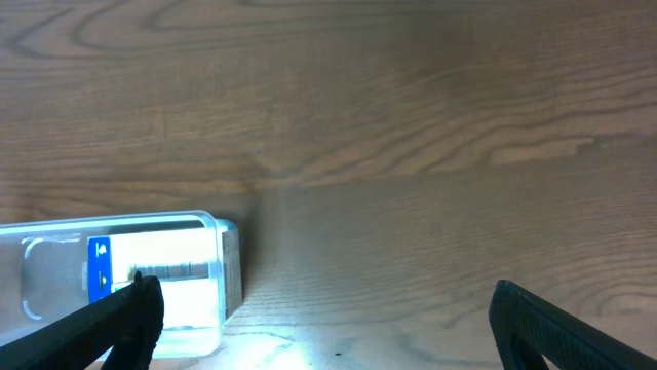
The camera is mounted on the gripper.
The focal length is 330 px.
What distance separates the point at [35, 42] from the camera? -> 46.2 cm
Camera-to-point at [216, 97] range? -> 42.7 cm
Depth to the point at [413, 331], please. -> 37.5 cm
